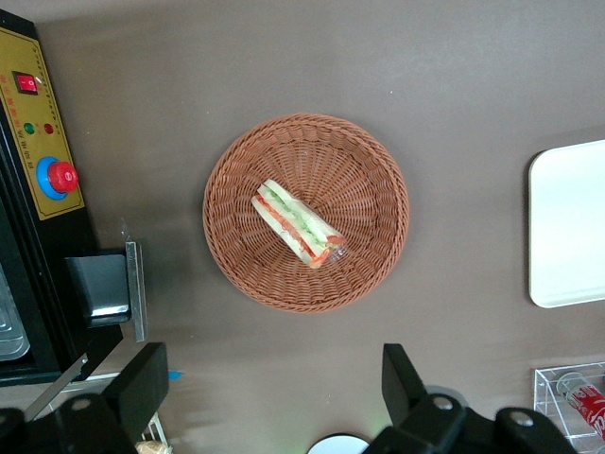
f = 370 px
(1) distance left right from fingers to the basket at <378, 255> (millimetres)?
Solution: Right: 125 millimetres.
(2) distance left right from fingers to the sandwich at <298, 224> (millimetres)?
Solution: Right: 5 millimetres.
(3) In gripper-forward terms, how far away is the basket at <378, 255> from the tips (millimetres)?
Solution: 386 millimetres.
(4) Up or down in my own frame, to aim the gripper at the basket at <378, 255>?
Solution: Down.
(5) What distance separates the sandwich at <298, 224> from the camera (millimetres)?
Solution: 481 millimetres.
